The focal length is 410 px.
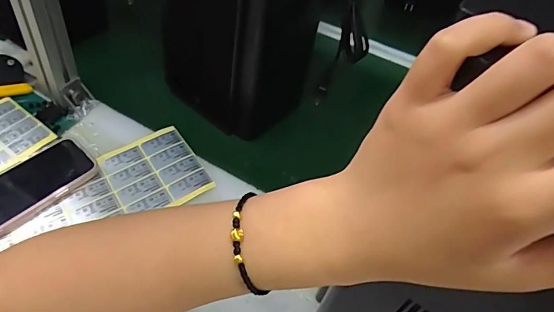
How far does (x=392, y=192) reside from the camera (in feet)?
0.581

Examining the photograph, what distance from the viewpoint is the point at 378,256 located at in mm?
189

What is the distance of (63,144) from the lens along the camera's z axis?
0.515 meters

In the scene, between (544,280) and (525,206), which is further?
(544,280)

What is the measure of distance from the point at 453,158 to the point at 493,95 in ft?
0.085

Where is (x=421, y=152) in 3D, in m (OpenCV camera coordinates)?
(0.056, -0.002, 0.164)

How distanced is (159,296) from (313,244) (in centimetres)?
8.6

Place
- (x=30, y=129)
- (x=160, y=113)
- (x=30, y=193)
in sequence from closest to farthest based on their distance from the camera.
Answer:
(x=30, y=193), (x=30, y=129), (x=160, y=113)

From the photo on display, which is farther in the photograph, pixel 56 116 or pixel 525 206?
pixel 56 116

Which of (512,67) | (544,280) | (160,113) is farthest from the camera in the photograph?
(160,113)

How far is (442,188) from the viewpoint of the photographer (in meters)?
0.161

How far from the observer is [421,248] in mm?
176

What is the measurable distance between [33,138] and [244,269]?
45.7 cm

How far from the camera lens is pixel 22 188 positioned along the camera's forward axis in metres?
0.474

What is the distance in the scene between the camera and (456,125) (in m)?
0.153

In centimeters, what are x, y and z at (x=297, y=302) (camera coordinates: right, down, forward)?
(2.1, 15.3, 44.7)

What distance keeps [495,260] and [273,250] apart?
0.093 meters

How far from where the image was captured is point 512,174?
14.5cm

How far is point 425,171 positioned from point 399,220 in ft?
0.084

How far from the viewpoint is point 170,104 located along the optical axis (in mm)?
633

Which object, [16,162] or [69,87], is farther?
[69,87]

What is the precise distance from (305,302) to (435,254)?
0.301m

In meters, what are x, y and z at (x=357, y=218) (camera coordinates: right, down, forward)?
(0.036, 0.028, 0.190)
